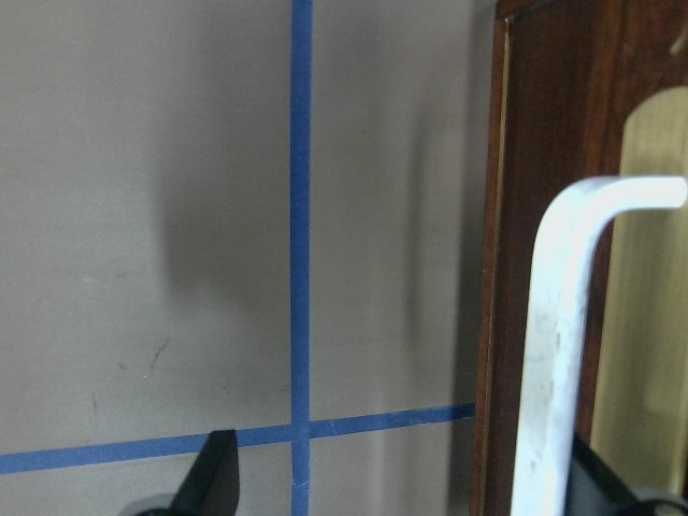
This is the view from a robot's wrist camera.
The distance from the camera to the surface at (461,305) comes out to 28.9 centimetres.
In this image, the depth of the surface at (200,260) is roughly 24.6 centimetres.
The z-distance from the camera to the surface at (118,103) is 22.4 centimetres.
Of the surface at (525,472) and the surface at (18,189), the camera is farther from the surface at (18,189).
